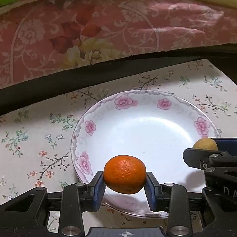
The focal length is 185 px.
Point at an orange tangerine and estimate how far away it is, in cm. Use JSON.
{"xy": [125, 174], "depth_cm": 13.4}
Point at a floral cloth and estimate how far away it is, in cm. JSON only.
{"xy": [3, 144], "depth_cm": 23.4}
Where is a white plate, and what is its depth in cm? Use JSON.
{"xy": [147, 119], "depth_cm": 26.5}
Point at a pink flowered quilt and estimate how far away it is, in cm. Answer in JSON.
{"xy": [102, 31], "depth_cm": 25.4}
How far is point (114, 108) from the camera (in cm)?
25.9
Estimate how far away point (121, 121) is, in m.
0.260
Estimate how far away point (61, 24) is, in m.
0.229
